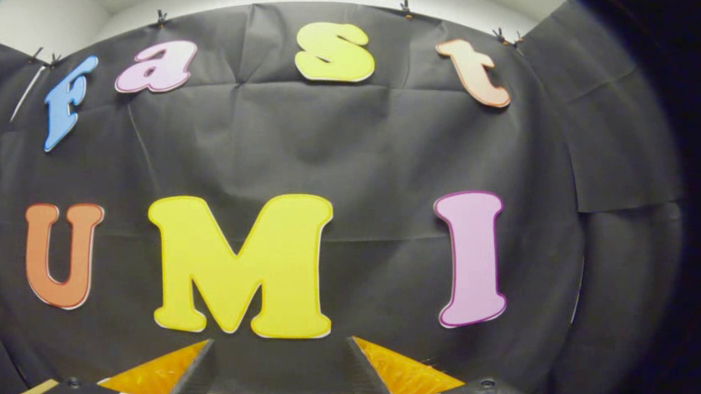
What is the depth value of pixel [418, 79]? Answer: Maybe 59.6 cm.
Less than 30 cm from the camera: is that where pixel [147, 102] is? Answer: No.
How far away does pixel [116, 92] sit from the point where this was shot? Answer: 45.1 cm from the camera.
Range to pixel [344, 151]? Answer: I'd say 52.8 cm.
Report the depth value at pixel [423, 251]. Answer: It's about 49.3 cm away.
